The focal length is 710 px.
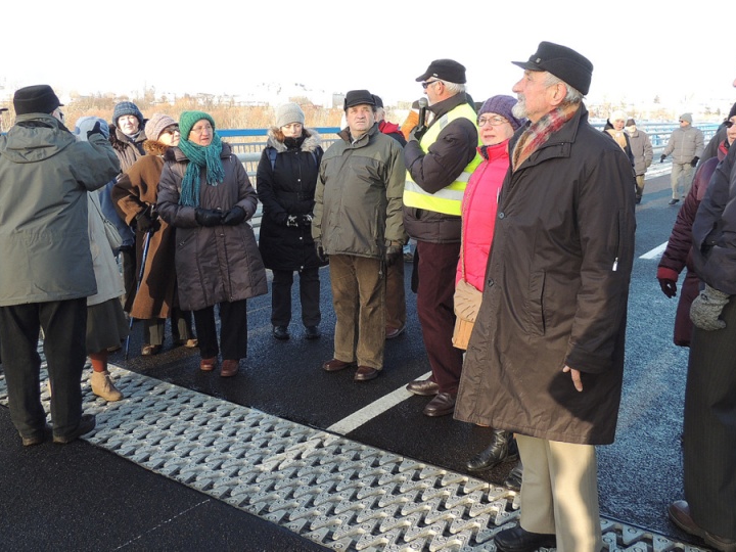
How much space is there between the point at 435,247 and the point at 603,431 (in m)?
2.07

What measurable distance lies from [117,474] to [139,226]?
226cm

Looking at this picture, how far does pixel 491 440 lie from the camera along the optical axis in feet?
13.8

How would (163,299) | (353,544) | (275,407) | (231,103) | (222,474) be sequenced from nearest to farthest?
(353,544), (222,474), (275,407), (163,299), (231,103)

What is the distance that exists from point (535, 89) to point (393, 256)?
2.58 meters

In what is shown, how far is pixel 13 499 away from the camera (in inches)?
143

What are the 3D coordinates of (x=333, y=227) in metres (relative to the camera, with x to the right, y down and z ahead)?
(-0.25, -0.36, 5.21)

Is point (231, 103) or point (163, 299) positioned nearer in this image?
point (163, 299)

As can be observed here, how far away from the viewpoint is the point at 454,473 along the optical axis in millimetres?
3777

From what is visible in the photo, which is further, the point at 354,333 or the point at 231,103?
the point at 231,103

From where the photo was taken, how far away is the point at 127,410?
15.6 feet

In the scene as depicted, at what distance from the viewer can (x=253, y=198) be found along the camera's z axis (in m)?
5.50

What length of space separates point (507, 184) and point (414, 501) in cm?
165

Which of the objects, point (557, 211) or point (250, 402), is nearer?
point (557, 211)

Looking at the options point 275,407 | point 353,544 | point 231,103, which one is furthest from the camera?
point 231,103

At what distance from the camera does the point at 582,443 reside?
8.75 feet

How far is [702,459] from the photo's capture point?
3122 millimetres

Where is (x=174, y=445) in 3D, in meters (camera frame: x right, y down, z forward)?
(-1.14, 1.00, 4.20)

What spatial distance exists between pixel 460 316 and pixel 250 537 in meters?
1.66

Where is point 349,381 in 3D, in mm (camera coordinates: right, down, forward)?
(-139, 779, 5240)

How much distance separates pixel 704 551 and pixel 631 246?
4.79ft

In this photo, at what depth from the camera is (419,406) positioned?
15.6 ft

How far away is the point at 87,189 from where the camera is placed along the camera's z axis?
4327mm
